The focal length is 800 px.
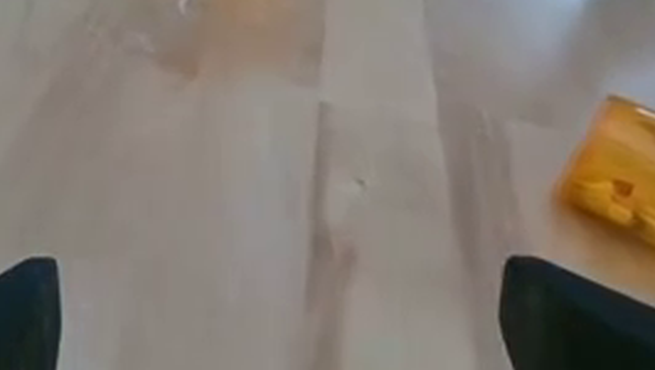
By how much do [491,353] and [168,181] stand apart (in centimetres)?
10.5

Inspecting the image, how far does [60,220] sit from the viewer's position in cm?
21.6

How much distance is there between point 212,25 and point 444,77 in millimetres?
97

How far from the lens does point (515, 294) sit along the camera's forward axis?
0.357ft

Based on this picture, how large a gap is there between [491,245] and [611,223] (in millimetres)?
54

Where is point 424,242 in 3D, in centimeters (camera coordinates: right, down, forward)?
(2.9, 1.8, 25.7)

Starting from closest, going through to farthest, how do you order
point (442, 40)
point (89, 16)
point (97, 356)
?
point (97, 356) → point (89, 16) → point (442, 40)

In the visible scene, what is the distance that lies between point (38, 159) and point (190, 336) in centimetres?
7.6

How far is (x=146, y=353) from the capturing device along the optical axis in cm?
19.4

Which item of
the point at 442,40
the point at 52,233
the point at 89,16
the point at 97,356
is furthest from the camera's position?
the point at 442,40

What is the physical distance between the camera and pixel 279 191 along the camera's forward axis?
0.254 metres

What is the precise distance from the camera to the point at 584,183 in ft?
0.932

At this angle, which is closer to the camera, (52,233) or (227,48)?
(52,233)

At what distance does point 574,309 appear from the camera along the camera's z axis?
9.4cm

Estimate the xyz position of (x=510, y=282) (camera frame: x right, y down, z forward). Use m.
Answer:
(0.024, 0.013, 0.112)

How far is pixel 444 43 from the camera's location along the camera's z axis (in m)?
0.358

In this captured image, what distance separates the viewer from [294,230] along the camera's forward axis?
0.797ft

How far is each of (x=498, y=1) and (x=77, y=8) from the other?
21.2cm

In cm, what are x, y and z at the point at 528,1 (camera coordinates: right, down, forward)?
(9.9, -9.3, 41.7)

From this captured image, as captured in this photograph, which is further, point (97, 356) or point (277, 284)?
point (277, 284)

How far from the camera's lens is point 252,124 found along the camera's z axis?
0.904 ft

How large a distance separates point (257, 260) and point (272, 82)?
92mm

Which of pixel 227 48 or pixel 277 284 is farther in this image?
pixel 227 48
